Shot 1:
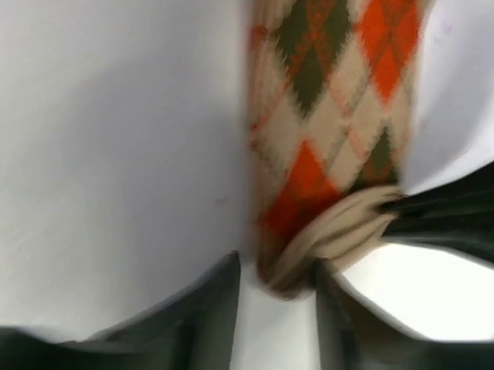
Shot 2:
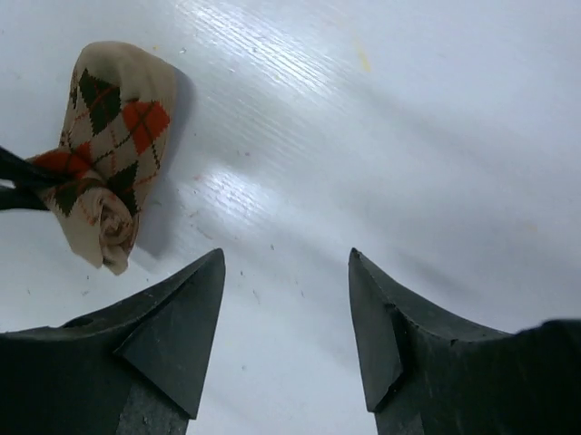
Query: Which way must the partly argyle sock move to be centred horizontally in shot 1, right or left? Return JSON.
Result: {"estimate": "left"}
